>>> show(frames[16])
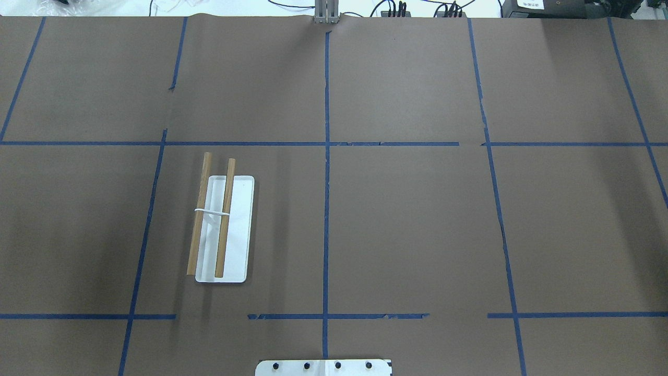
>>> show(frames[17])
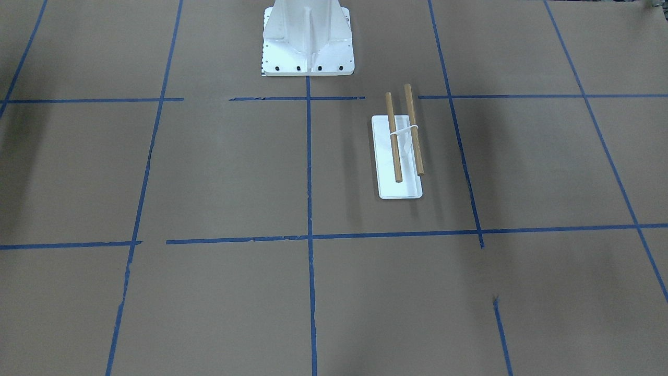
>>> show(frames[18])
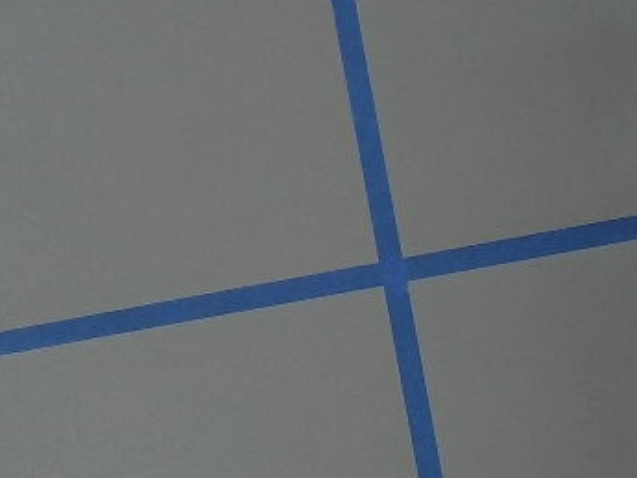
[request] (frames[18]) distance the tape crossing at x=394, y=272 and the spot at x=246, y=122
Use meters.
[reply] 0.089 m
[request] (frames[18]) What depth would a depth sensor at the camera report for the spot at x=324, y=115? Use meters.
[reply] 0.363 m
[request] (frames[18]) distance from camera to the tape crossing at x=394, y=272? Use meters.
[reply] 0.359 m
